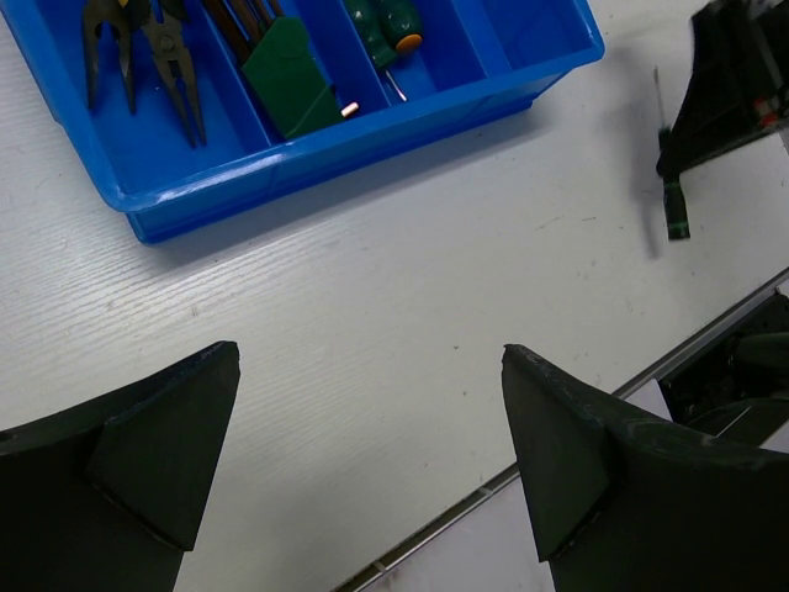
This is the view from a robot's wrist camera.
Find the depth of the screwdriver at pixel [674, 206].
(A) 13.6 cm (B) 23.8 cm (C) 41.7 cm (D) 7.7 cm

(C) 41.7 cm

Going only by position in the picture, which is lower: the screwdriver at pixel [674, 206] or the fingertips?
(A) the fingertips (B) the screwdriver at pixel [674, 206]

(A) the fingertips

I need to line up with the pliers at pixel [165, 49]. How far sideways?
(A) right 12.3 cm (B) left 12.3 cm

(B) left 12.3 cm

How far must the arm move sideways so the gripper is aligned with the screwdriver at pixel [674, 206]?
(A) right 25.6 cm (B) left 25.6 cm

(A) right 25.6 cm

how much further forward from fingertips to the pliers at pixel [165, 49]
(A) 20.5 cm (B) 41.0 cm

(A) 20.5 cm

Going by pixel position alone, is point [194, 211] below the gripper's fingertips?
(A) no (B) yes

(A) no

